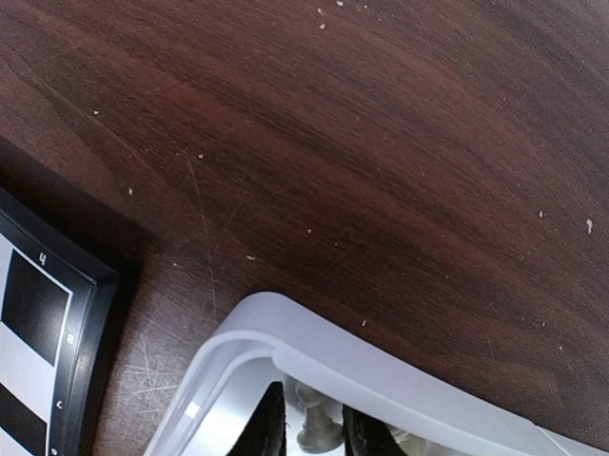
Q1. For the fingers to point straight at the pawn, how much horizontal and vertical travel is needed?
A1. Move the gripper 0.2 centimetres to the right and 0.4 centimetres down.

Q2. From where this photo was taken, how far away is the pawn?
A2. Approximately 8.2 centimetres.

